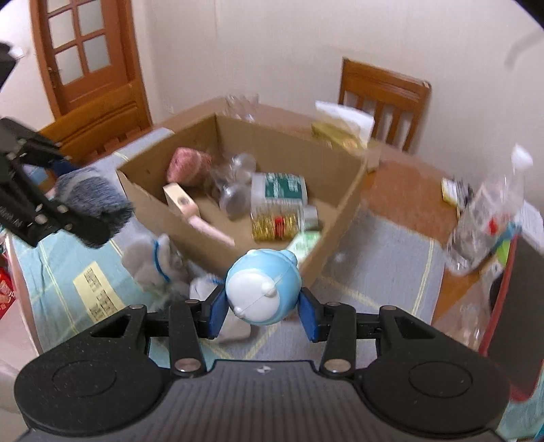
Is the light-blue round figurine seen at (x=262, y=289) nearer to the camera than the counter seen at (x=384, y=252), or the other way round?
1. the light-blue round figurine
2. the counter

1.

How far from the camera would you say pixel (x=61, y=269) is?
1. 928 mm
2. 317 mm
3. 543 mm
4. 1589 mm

2.

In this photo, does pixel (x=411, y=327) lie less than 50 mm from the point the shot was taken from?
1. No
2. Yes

1.

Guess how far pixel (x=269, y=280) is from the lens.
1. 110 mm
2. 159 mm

1.

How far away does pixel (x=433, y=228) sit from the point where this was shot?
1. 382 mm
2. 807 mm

1.

